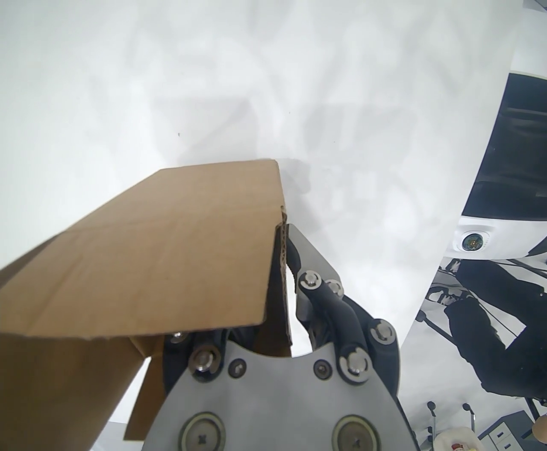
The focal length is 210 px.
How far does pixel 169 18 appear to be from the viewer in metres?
0.11

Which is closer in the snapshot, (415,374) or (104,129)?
(104,129)

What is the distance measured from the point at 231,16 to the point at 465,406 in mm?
2437

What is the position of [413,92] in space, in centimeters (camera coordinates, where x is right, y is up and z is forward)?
(9.3, 9.3, 13.6)

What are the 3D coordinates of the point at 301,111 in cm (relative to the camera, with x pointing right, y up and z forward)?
(1.5, 7.9, 14.0)

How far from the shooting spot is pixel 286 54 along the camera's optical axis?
0.411 feet

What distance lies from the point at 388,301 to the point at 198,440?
22.5cm

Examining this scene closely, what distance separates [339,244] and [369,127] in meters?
0.10

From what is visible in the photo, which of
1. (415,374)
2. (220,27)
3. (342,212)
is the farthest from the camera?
(415,374)

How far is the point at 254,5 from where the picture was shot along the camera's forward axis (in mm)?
113

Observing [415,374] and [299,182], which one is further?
[415,374]

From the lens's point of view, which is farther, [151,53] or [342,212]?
[342,212]

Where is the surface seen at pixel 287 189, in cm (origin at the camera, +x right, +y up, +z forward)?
(0.7, 2.9, 16.3)

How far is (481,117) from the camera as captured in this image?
0.467ft

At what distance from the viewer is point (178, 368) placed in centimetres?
6.0

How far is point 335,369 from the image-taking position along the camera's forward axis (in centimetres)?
5.7

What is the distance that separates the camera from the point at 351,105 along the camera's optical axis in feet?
0.46

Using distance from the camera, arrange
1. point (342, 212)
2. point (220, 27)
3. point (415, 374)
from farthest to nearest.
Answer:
point (415, 374)
point (342, 212)
point (220, 27)

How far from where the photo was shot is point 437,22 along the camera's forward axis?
117 millimetres

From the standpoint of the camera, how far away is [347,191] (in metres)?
0.17

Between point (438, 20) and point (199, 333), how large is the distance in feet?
0.72

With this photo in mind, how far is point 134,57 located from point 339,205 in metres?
0.18

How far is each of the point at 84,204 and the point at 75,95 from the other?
8.0 cm
